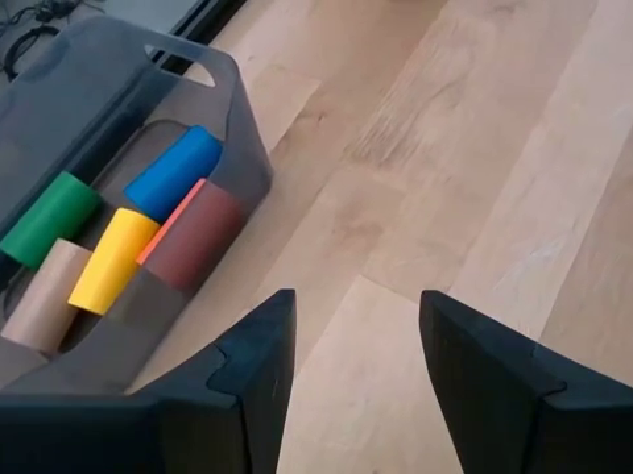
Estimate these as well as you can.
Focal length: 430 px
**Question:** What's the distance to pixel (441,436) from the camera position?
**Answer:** approximately 19.3 centimetres

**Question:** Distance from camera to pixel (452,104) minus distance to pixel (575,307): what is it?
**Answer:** approximately 6.7 centimetres

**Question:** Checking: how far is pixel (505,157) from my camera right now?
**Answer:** approximately 24.7 centimetres

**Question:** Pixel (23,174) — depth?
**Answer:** approximately 28.0 centimetres

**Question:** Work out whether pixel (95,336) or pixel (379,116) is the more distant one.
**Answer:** pixel (379,116)

